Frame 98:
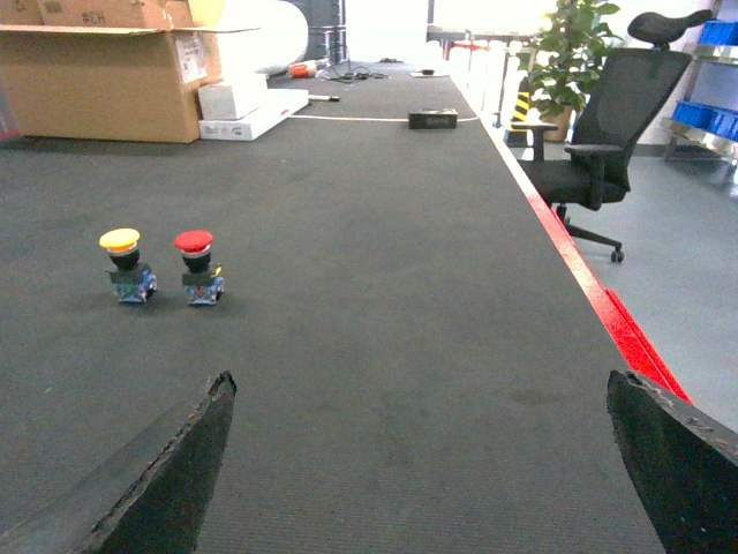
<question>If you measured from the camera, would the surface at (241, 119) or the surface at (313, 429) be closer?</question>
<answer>The surface at (313, 429).</answer>
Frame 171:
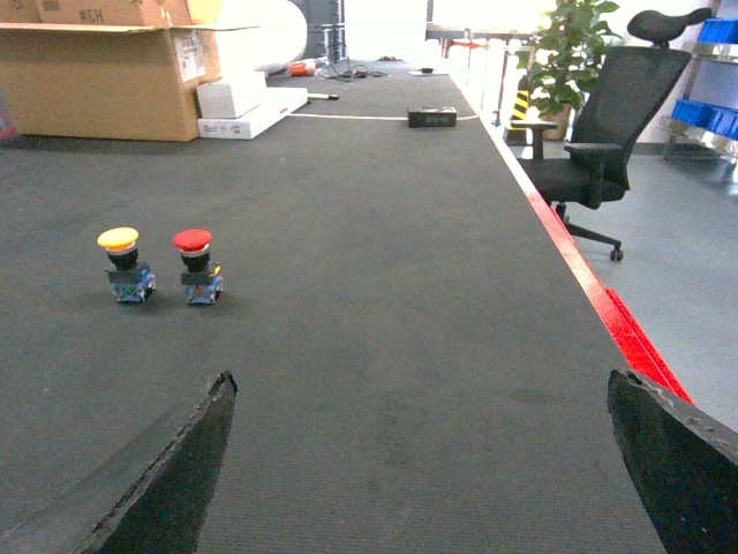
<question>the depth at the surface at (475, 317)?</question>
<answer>Roughly 508 millimeters.</answer>
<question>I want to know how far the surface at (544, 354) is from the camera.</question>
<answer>Roughly 452 millimeters.</answer>
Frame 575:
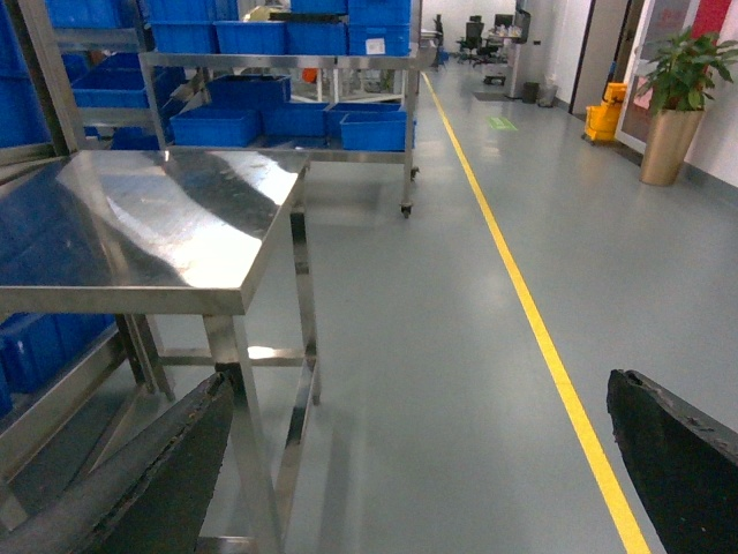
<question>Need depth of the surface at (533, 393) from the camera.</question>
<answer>Roughly 1532 millimeters.</answer>
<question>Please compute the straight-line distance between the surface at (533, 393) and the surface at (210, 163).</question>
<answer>Roughly 1199 millimeters.</answer>
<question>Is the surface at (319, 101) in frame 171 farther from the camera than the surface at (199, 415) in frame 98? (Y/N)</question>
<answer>Y.</answer>
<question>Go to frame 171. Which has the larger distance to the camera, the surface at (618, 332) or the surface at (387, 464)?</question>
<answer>The surface at (618, 332).</answer>
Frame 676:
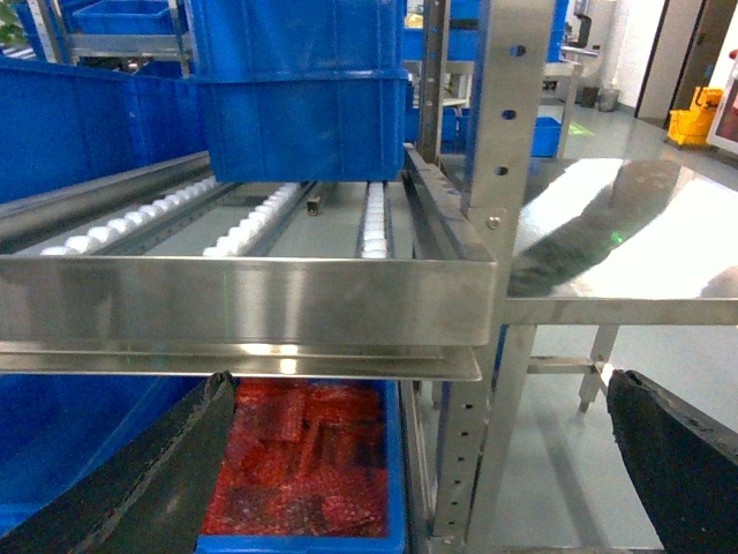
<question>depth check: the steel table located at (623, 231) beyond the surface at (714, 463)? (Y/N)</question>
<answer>Y.</answer>
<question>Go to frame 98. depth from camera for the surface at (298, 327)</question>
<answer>Roughly 485 millimeters.</answer>
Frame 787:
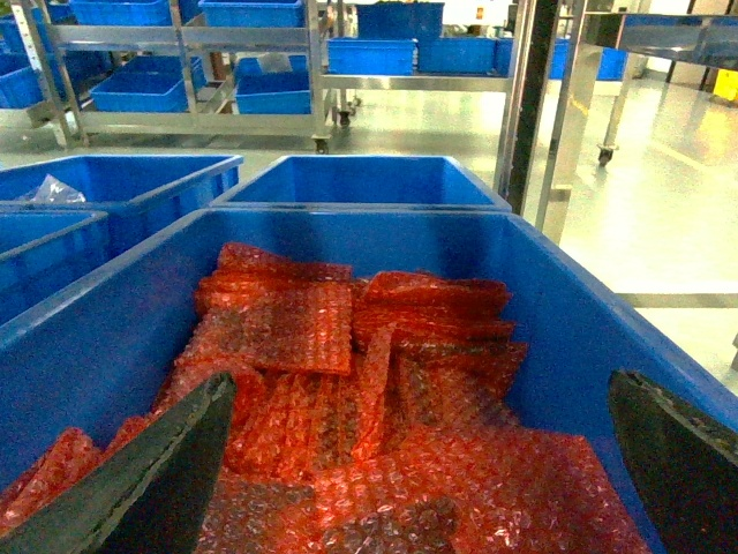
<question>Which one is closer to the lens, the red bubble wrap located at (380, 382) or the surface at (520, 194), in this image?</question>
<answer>The red bubble wrap located at (380, 382).</answer>
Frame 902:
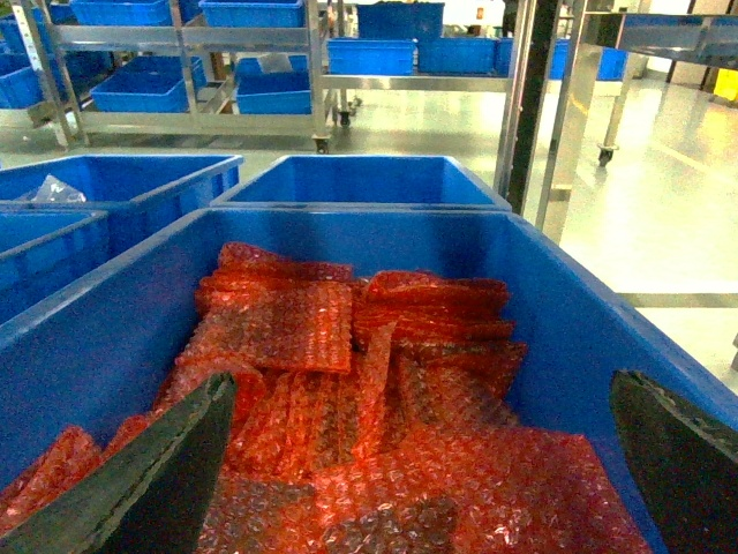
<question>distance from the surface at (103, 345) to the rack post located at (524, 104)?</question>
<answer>Roughly 673 millimeters.</answer>
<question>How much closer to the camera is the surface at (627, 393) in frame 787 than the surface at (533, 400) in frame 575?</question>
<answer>1409 millimeters.</answer>
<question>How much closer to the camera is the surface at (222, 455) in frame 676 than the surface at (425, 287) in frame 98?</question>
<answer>472 millimeters.</answer>
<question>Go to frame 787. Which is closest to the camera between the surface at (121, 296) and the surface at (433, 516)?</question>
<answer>The surface at (433, 516).</answer>
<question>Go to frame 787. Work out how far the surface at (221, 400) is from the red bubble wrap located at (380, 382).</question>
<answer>Roughly 242 millimeters.</answer>
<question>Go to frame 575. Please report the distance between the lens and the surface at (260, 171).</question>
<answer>Roughly 973 millimeters.</answer>
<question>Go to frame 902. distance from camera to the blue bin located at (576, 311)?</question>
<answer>Roughly 316 millimeters.</answer>
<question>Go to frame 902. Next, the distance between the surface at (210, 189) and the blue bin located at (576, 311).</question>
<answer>Roughly 662 millimeters.</answer>
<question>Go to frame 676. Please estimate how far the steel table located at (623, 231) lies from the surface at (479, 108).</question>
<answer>Roughly 429 millimeters.</answer>
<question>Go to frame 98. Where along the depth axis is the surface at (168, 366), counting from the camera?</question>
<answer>Roughly 432 millimeters.</answer>
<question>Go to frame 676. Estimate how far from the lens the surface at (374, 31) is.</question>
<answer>Roughly 695 millimeters.</answer>
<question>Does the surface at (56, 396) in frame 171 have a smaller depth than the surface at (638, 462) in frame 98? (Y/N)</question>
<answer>N.</answer>
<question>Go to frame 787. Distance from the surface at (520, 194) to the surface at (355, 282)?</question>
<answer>Roughly 449 millimeters.</answer>
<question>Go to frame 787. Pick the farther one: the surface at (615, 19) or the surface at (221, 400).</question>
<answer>The surface at (615, 19).</answer>
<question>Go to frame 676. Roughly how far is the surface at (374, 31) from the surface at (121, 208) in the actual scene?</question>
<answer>Roughly 454 millimeters.</answer>
